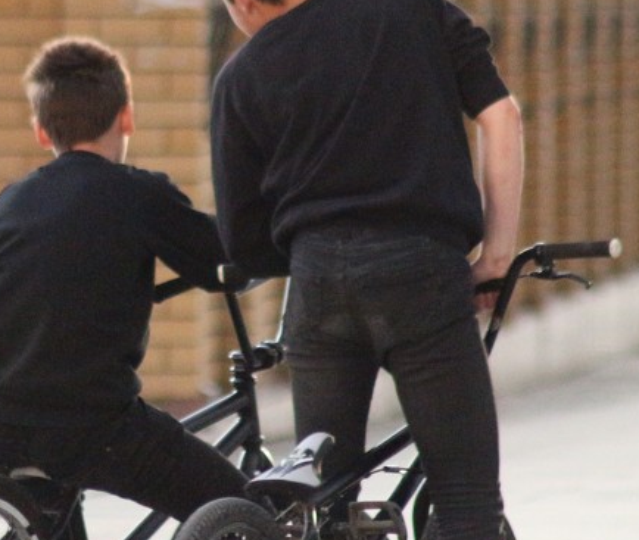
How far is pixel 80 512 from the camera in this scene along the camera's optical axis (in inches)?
505

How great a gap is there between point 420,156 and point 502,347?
26.0 m

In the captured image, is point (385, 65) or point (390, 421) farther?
point (390, 421)

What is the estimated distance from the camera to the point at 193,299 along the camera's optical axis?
26510 mm

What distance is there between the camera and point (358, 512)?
472 inches

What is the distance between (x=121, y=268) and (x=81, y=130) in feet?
1.23

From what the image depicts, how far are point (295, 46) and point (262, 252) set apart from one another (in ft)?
1.68

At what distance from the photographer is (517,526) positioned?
22.1m

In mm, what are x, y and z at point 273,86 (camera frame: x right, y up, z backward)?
(-90, 355, -11782)

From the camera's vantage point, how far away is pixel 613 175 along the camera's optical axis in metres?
46.0

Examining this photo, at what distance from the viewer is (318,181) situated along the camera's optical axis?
11674 mm

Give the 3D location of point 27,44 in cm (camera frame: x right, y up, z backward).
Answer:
(-126, 97, -2639)

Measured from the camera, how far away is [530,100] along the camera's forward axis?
1537 inches

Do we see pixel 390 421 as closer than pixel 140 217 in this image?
No

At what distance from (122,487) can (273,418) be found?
15.6 metres

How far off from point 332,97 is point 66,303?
3.00ft

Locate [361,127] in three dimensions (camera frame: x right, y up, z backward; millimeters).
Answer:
(80, 272, -11629)

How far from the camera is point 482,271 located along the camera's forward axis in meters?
11.8

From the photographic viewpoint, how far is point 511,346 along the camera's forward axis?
3847 cm

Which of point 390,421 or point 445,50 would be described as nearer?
point 445,50

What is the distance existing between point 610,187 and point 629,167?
162 cm
